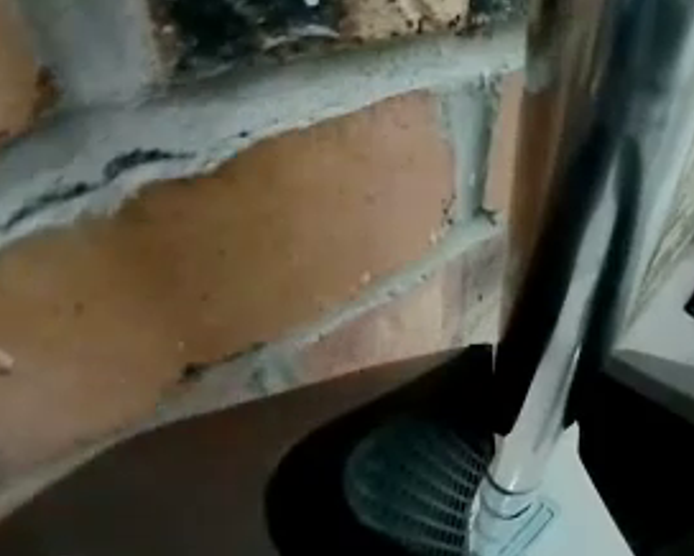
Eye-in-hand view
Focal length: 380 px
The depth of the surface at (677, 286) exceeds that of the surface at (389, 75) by 0.845 m.
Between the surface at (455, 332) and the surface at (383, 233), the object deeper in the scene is the surface at (455, 332).
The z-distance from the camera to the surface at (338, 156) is 0.072 m.
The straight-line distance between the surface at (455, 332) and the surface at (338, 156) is 0.109 m.
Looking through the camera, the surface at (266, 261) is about 0.083 m away.
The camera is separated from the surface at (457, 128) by 0.080 m.
